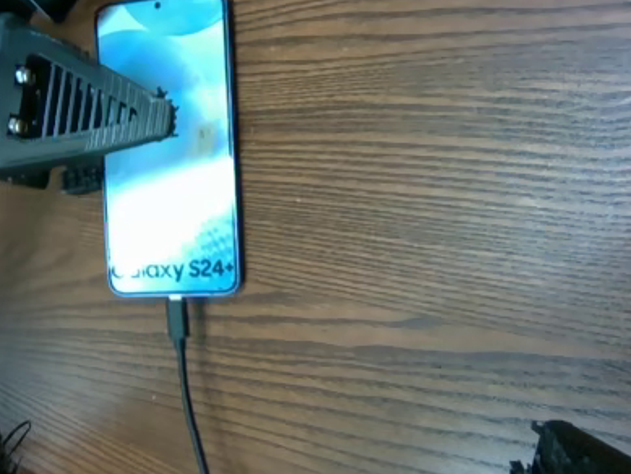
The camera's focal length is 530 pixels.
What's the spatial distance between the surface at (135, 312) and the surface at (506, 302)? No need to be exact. Approximately 221 millimeters
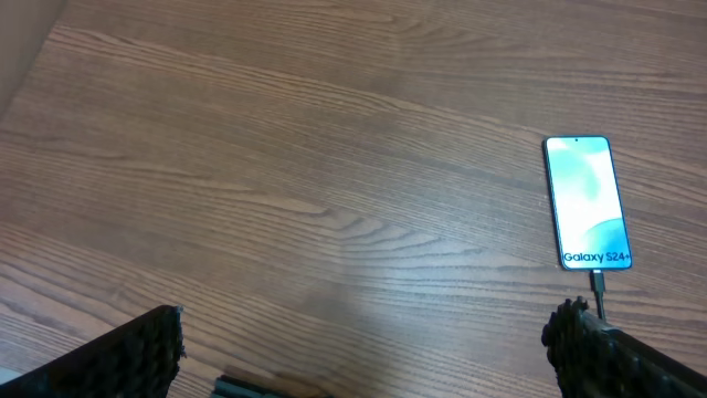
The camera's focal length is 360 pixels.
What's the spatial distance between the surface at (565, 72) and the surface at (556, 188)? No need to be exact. Approximately 162 millimeters
